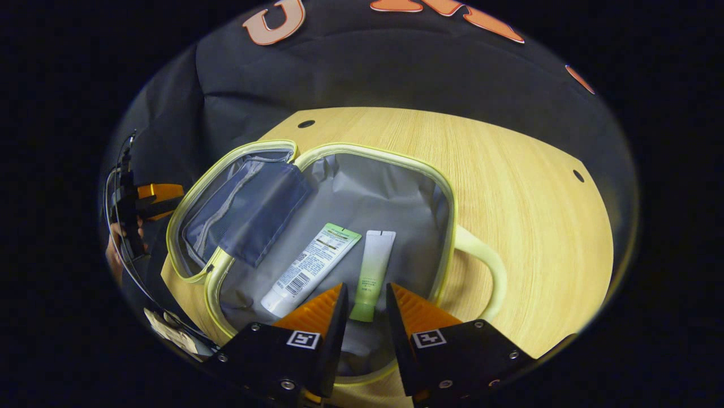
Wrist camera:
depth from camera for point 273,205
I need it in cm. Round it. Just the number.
22
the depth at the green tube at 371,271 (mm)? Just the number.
190
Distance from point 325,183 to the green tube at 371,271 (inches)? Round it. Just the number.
7
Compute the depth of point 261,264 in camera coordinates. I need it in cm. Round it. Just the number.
21
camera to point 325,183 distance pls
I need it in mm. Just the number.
292
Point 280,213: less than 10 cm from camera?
No
